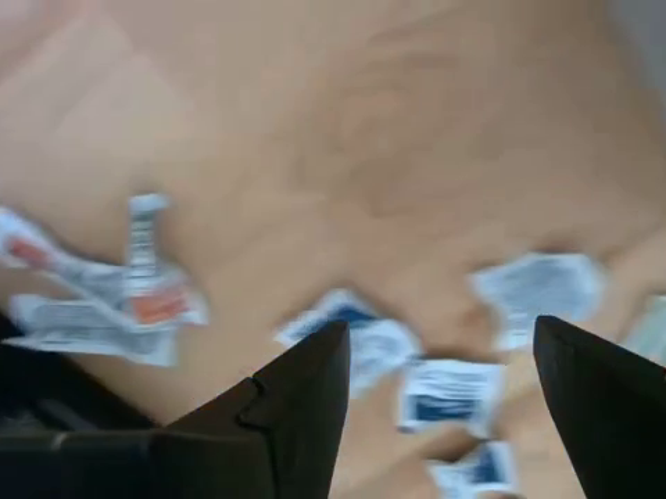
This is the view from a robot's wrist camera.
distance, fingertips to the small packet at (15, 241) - 16 cm
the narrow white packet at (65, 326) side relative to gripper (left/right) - left
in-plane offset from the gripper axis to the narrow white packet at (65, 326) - left: 14 cm, down: 3 cm
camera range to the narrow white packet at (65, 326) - 18 cm
